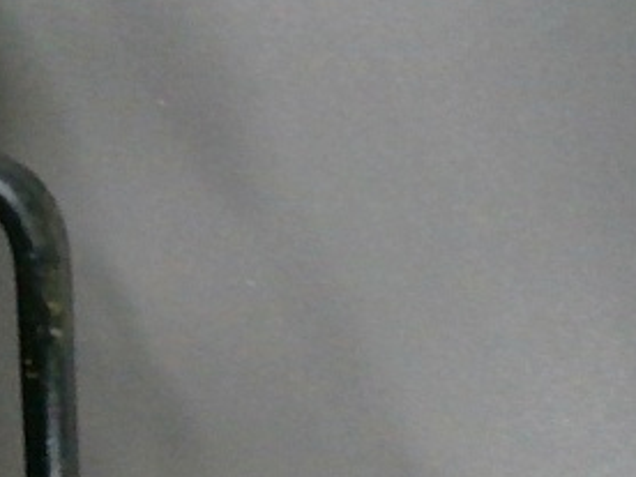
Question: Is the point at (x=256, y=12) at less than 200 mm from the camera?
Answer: Nope

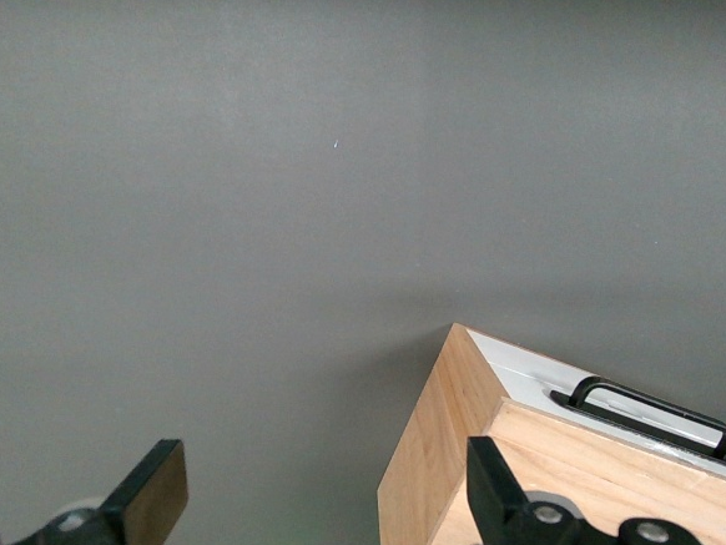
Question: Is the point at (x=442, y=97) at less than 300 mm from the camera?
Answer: Nope

